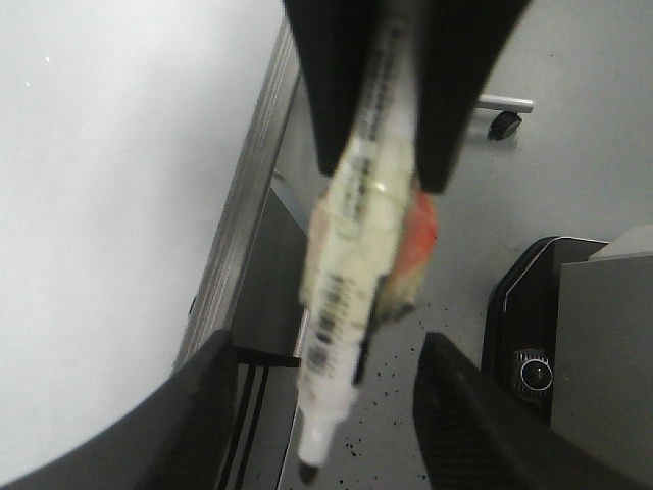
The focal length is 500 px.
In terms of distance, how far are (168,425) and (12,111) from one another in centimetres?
17.6

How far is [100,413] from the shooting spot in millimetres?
219

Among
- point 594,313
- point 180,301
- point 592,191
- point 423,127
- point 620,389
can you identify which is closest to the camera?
point 423,127

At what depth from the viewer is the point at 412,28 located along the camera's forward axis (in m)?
0.09

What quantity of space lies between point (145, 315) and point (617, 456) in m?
0.63

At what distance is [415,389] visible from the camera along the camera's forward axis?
0.370 feet

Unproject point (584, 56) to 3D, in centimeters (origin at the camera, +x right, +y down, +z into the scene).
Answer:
(59.0, -38.5, 116.7)

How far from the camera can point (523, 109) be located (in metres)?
1.08

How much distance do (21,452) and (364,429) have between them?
0.91 meters

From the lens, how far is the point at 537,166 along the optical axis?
1110 mm

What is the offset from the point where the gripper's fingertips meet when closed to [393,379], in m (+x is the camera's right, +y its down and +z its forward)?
(0.137, 0.285, 0.921)

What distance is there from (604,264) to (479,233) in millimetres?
378

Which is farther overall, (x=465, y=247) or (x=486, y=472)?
(x=465, y=247)

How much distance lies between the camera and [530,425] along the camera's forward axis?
0.08 m

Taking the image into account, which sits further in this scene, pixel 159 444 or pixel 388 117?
pixel 388 117

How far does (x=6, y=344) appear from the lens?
19.6cm

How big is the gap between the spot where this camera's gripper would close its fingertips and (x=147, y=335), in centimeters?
14.5

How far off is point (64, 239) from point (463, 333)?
3.083ft

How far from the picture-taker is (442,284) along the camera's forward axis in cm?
107.1

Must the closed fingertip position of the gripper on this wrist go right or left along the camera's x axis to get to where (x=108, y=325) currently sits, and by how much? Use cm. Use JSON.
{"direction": "left", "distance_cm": 9.5}

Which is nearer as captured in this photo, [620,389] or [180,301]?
[180,301]

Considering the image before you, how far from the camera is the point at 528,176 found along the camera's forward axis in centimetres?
110.6

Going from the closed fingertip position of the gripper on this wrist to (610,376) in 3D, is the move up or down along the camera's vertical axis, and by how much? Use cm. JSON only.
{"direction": "down", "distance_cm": 16.2}

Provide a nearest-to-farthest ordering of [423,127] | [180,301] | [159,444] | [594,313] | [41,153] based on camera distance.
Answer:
[159,444], [423,127], [41,153], [180,301], [594,313]

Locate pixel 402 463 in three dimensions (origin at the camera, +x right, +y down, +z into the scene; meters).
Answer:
(0.148, 0.470, 0.996)

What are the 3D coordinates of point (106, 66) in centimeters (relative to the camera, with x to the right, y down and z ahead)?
(-9.7, -6.9, 22.3)

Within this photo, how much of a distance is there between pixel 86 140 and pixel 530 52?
3.892ft
